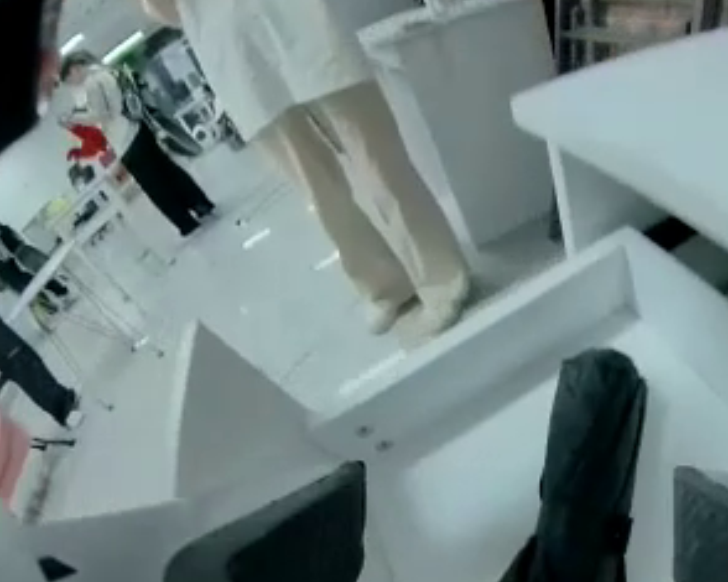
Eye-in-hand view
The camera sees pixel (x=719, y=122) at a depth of 107 millimeters.
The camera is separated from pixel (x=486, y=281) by 1092 millimeters.
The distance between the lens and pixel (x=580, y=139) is 149 millimeters.
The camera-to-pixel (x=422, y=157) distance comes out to 1180 millimeters.
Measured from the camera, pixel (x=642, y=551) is 164 millimeters away.
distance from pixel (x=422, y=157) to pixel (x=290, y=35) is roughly 628 millimeters
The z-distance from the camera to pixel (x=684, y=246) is 273 millimeters.
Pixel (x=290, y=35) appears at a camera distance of 646 millimeters.
